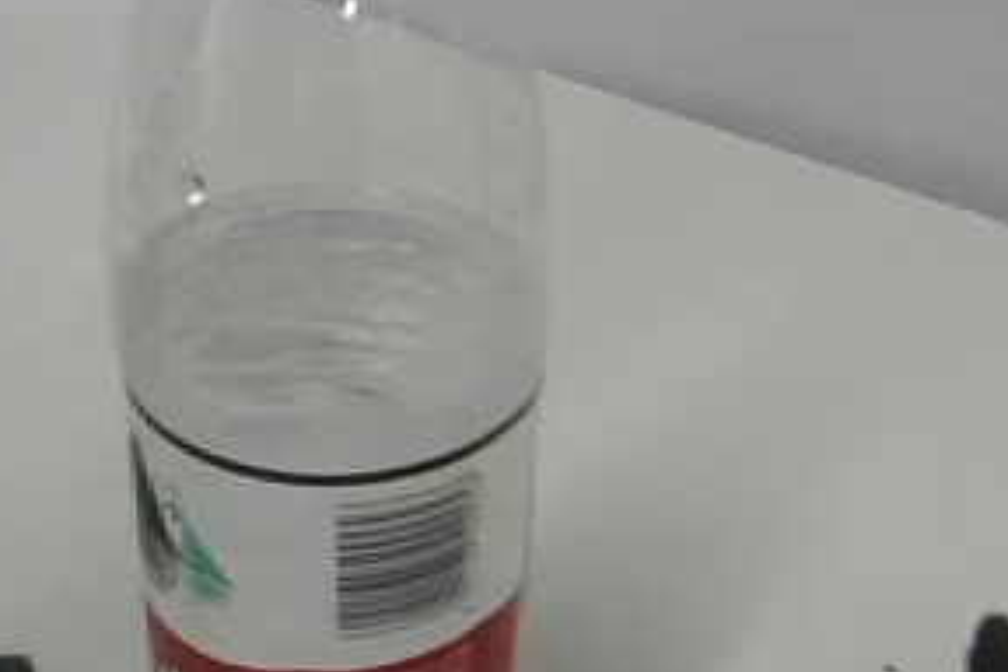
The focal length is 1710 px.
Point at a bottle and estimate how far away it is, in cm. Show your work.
Location: (323, 425)
Opposite edges: (114, 321), (545, 313)
Apparent size = √((545 − 114)² + (321 − 313)²) = 431 px
Physical size ≈ 5.8 cm
Depth = focal length × physical size / apparent size = 1710 × 5.8 / 431 = 23.0 cm
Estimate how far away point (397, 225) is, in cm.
21.7
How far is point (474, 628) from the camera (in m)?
0.255
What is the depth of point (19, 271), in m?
0.496
